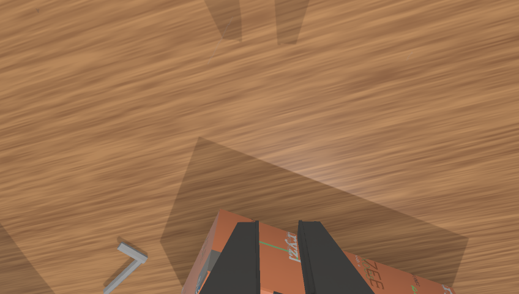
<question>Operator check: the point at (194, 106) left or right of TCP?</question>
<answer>Left.</answer>
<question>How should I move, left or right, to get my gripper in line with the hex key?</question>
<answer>Left.</answer>
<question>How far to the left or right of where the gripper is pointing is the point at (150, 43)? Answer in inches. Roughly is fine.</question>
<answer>2 inches to the left.</answer>
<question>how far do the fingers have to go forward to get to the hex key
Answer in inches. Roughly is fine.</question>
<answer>~2 inches.</answer>
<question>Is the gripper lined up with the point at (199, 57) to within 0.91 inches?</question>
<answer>No.</answer>
